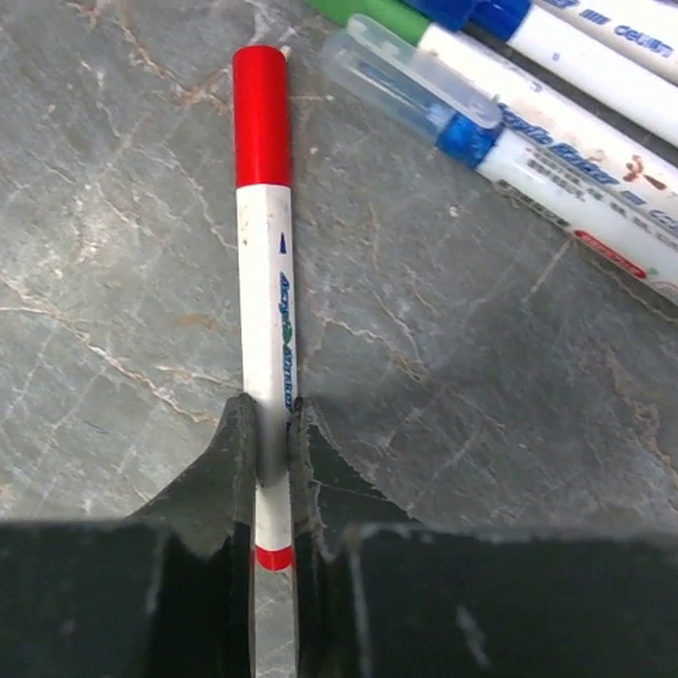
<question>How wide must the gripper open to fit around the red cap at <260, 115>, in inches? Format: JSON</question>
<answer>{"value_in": 0.5}</answer>
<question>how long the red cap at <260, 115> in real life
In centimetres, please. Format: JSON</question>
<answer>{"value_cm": 3.0}</answer>
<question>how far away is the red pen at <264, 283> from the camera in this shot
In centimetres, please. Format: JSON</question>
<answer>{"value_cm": 14.0}</answer>
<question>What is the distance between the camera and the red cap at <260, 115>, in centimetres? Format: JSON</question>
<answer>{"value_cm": 13.5}</answer>
